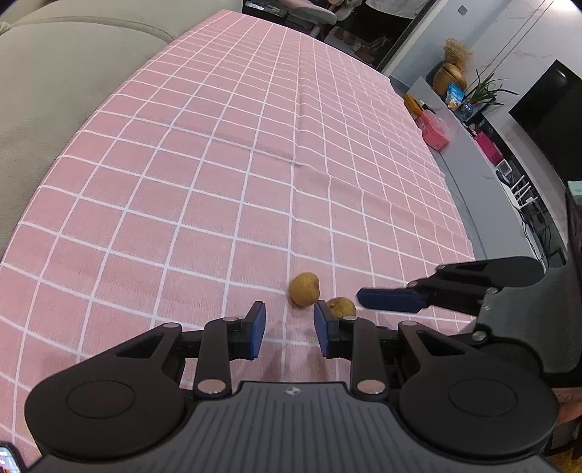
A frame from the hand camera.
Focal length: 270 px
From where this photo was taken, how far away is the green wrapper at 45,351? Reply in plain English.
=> This photo doesn't show any green wrapper.
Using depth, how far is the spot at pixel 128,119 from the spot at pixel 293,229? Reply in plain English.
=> A string stretched from the spot at pixel 128,119 to the spot at pixel 293,229 would measure 8.3in.
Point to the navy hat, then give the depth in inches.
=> This photo doesn't show any navy hat.
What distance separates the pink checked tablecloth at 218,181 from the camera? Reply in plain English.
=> Measured from the camera, the pink checked tablecloth at 218,181 is 9.3in away.
